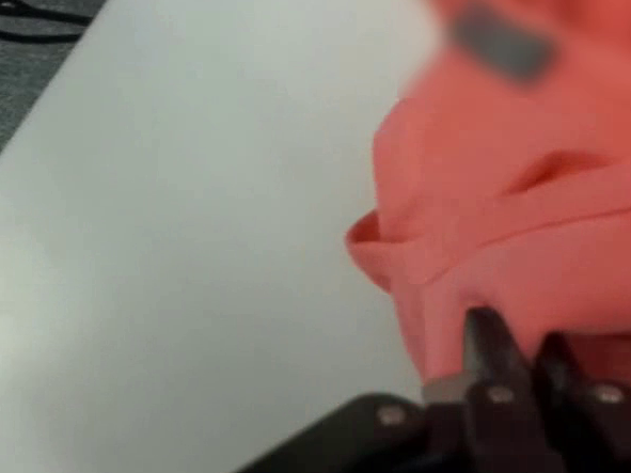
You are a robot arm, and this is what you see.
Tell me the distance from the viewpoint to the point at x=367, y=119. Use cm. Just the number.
30.1
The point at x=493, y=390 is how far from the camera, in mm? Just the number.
126
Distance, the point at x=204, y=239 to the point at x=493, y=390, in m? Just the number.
0.236
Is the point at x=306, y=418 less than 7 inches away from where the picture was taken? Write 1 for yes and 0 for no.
0
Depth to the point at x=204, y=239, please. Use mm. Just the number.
347
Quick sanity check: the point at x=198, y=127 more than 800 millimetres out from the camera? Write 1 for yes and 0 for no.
0
